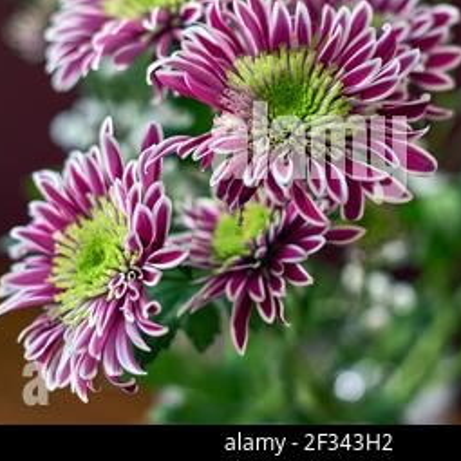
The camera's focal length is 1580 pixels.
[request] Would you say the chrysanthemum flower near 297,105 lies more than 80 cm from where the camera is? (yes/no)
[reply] no
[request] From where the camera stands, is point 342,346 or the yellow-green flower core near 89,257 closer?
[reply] the yellow-green flower core near 89,257
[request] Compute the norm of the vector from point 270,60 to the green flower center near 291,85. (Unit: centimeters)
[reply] around 0.8 cm
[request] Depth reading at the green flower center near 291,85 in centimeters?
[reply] around 34.5 cm
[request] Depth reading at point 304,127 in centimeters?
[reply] around 33.7 cm
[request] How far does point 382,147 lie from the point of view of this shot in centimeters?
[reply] around 33.6 cm
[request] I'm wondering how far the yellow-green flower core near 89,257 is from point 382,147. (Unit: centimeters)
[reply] around 7.2 cm
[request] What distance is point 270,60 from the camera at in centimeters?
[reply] around 34.7 cm
